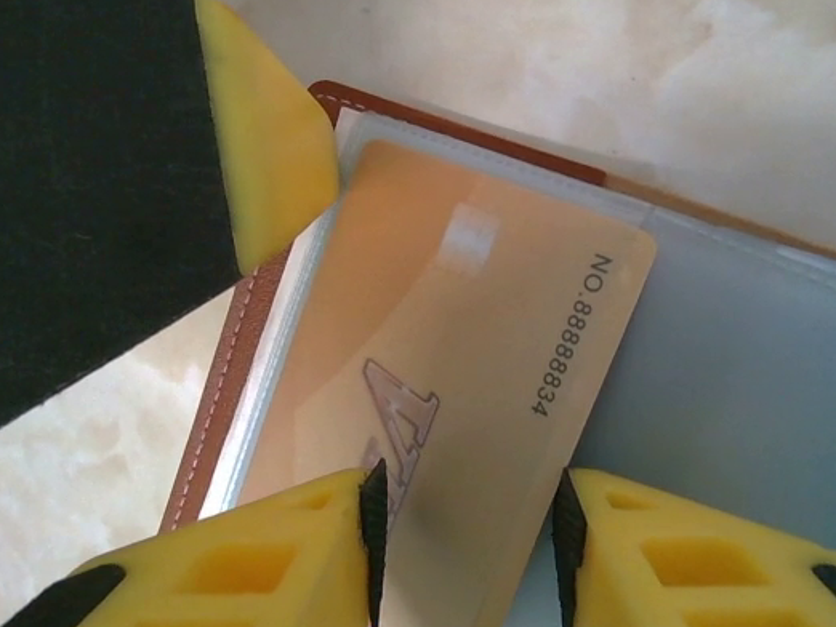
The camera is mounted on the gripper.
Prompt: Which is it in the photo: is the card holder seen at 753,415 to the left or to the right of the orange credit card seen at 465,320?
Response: Right

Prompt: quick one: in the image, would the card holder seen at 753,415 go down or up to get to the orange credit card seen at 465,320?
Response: Up

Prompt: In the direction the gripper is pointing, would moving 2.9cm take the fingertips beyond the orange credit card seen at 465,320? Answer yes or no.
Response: Yes

